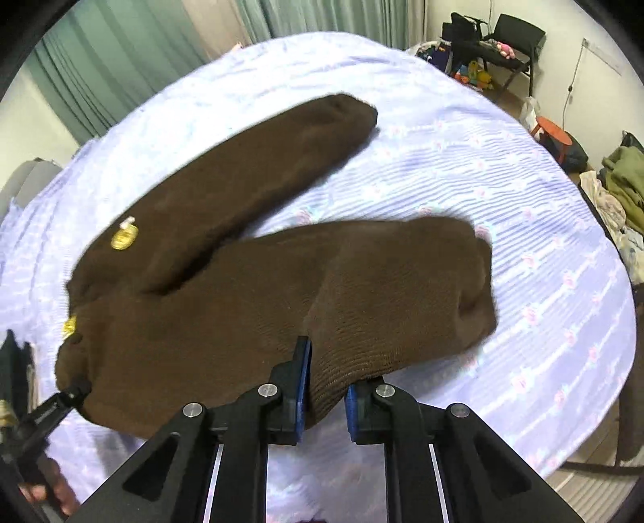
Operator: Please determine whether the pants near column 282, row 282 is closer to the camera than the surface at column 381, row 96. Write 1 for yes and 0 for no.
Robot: 1
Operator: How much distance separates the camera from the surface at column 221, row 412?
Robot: I'd say 6.7 centimetres.
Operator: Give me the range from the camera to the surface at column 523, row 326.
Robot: Estimated at 17.3 centimetres.
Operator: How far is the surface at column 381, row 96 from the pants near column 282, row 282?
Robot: Close to 38.4 centimetres.
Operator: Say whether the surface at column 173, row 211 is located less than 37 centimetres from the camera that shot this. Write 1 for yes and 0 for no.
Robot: 1
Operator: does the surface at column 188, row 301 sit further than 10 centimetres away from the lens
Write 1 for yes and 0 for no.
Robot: 1
